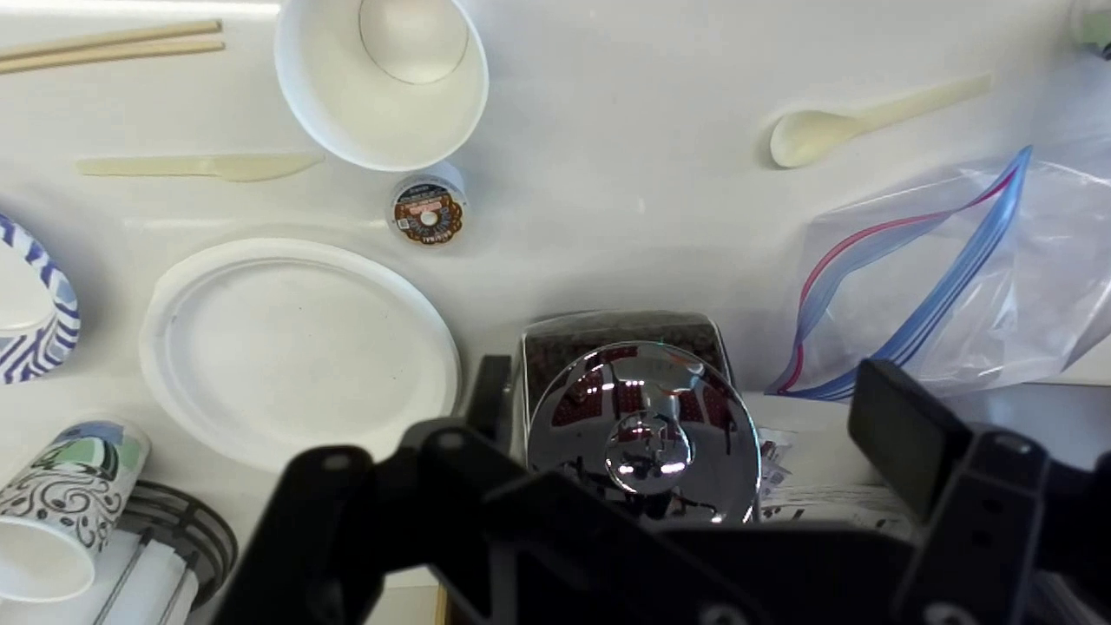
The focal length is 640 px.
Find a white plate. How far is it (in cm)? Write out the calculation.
Position in the image: (299, 354)
Edge pixels: (143, 367), (449, 335)
Size in pixels = √((449 − 143)² + (367 − 335)²) = 308 px
Actual size ≈ 22.0 cm
Depth = focal length × actual size ÷ size in pixels = 640 × 22.0 ÷ 308 = 45.7 cm
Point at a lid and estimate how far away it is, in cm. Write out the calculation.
Position in the image: (642, 424)
Edge pixels: (551, 384), (759, 477)
Size in pixels = √((759 − 551)² + (477 − 384)²) = 228 px
Actual size ≈ 13.9 cm
Depth = focal length × actual size ÷ size in pixels = 640 × 13.9 ÷ 228 = 39.0 cm
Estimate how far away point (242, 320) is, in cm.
45.9
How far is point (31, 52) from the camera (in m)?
0.36
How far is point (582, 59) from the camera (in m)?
0.38
